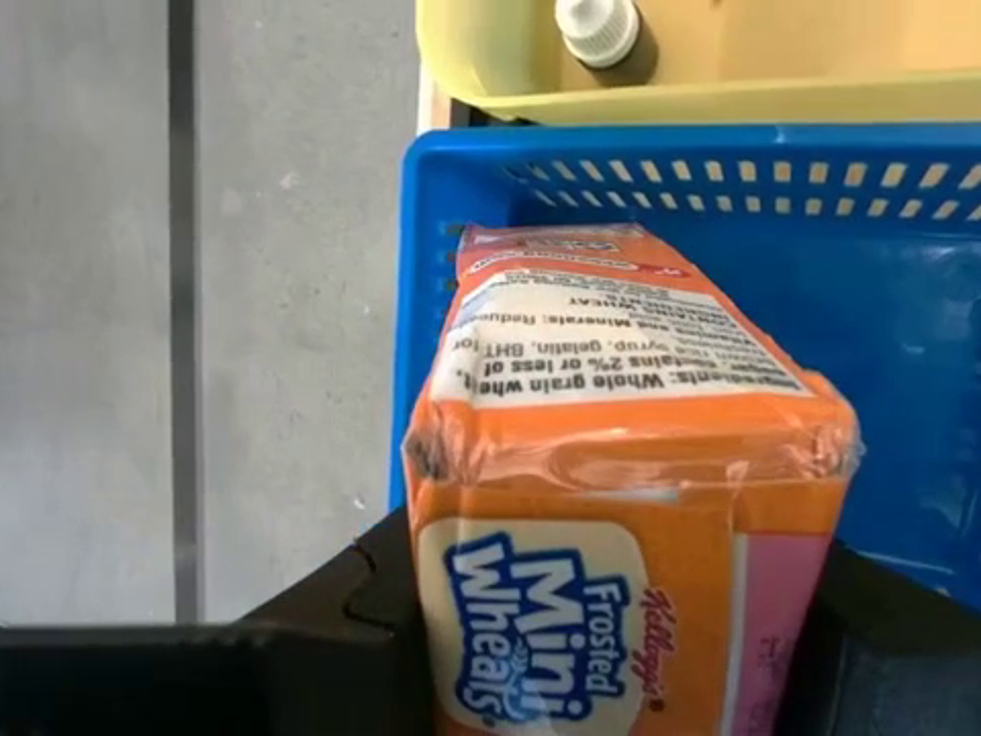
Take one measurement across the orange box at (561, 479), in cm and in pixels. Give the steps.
Real span ~ 4.0 cm
Edges: (407, 479), (847, 479)
Span in pixels = 847 - 407 = 440 px
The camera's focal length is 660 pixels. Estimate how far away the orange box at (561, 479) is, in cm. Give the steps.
Depth = focal length * real span / span in pixels = 660 * 4.0 / 440 = 6.0 cm
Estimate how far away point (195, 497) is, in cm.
144.4
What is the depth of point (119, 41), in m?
1.371
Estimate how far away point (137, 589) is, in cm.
155.4
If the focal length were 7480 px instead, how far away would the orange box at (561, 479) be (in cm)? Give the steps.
Depth = focal length * real span / span in pixels = 7480 * 4.0 / 440 = 68.0 cm
